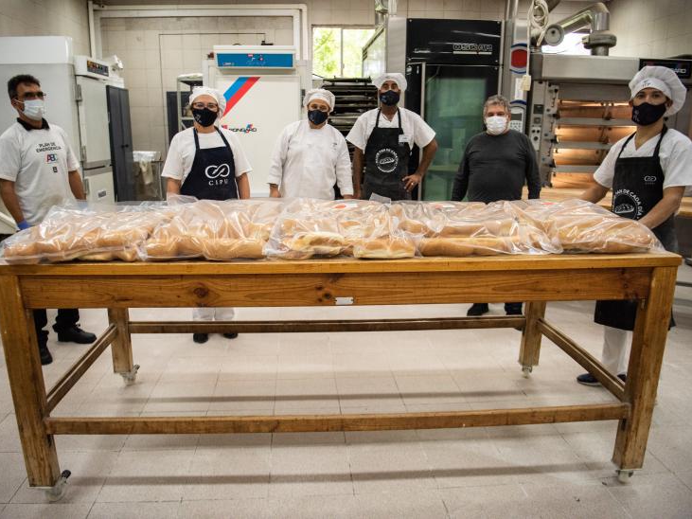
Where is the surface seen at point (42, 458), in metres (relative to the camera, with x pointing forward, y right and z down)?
(1.72, -1.04, 0.68)

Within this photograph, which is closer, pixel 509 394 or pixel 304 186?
pixel 509 394

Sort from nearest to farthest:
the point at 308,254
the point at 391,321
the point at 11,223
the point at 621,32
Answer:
1. the point at 308,254
2. the point at 391,321
3. the point at 11,223
4. the point at 621,32

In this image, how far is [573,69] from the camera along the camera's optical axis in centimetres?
441

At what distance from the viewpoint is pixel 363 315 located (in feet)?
12.0

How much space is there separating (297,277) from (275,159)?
2.00m

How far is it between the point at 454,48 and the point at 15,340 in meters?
3.97

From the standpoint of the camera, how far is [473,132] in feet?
15.3

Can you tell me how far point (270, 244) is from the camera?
1.62 meters

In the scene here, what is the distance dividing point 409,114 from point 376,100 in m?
1.49

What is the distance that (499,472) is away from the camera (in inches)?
76.6

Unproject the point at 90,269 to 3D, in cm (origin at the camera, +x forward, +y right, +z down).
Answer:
(154, -78, 3)

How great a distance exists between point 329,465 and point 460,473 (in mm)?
501

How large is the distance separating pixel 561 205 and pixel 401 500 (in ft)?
4.14

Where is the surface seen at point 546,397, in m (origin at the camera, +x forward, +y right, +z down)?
(2.49, 0.98, 0.68)

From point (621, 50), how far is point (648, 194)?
6143 mm

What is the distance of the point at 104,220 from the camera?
1.72 m

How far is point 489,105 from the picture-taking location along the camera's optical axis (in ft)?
10.7

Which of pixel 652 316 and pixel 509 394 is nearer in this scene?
pixel 652 316

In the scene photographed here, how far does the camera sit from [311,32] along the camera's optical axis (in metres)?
7.60

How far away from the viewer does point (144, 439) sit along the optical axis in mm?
2138

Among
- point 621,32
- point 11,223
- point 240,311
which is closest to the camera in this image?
point 11,223
